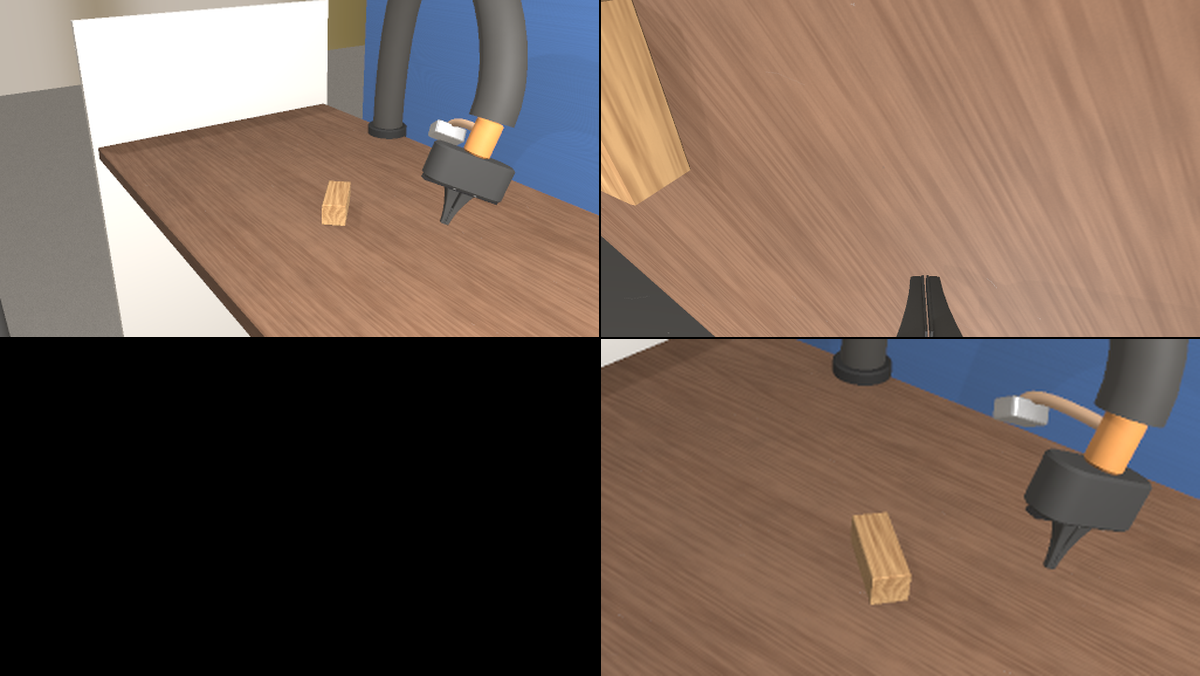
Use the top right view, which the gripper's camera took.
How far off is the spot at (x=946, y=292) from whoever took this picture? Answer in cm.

Maybe 17.3 cm.

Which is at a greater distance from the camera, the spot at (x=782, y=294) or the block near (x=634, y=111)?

The spot at (x=782, y=294) sits farther back.

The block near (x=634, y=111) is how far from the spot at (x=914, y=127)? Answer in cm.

About 13.6 cm.

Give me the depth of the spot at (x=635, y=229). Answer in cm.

28.8 cm from the camera.

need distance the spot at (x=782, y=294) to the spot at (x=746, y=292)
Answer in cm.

About 4.6 cm apart.

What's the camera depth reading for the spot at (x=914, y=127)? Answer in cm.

Around 12.4 cm.

